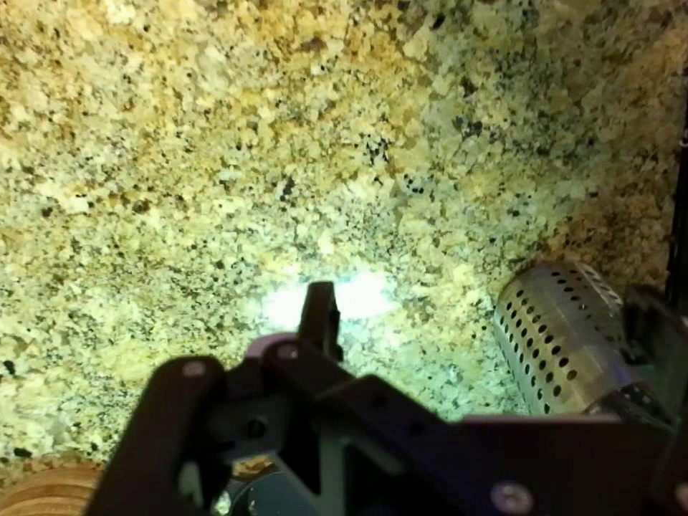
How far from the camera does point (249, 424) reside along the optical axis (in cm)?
11.5

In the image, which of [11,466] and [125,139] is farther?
[11,466]

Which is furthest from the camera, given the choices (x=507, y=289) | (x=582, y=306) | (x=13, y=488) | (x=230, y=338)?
(x=13, y=488)

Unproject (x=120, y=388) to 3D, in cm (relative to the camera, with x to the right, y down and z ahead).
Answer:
(-21.9, 12.9, 53.7)

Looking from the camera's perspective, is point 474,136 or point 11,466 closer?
point 474,136

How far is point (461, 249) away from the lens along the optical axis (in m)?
0.47

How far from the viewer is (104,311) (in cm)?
50.3

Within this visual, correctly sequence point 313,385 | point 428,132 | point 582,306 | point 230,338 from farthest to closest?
point 230,338 > point 428,132 > point 582,306 > point 313,385

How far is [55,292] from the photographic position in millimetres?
496

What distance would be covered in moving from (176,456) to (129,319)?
17.87 inches

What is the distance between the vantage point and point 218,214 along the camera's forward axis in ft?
1.52

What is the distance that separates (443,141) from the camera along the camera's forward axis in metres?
0.43

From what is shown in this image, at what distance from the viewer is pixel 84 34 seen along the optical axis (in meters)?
0.41

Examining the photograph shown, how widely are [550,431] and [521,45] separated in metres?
0.38

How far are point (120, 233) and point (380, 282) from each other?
232mm

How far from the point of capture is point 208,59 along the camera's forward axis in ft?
1.36

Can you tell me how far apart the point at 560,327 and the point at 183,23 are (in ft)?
1.19

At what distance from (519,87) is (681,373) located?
1.119 feet

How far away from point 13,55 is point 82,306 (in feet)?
0.70

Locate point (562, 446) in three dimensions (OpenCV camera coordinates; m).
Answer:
(0.038, 0.032, 0.088)

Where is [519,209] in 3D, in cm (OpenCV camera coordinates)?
(15.5, -4.3, 45.5)

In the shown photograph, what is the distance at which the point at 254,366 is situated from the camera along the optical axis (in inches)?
4.67

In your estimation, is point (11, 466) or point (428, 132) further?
point (11, 466)
